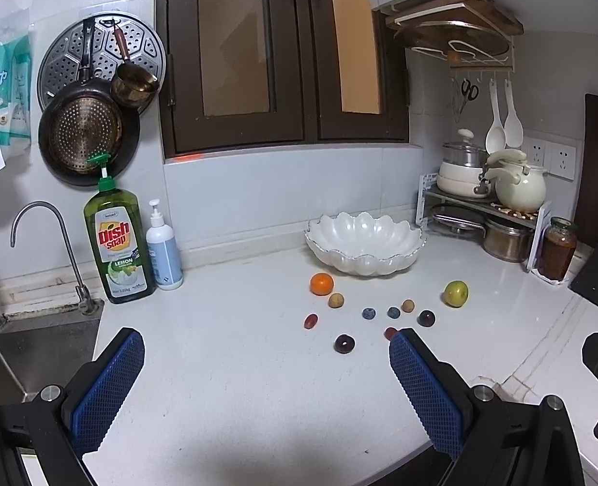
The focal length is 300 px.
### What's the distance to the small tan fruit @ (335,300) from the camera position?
51.6 centimeters.

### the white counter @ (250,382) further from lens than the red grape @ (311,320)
No.

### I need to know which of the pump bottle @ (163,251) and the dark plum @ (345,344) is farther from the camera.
The pump bottle.

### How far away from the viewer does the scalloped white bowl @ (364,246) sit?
75.0 centimeters.

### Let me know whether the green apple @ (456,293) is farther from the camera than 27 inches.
No.

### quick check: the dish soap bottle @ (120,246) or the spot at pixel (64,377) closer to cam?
The spot at pixel (64,377).

